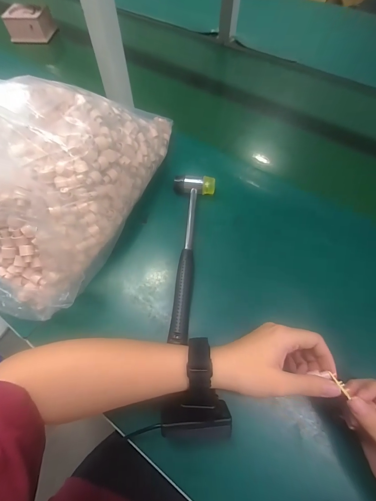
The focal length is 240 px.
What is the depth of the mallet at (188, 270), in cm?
35.7
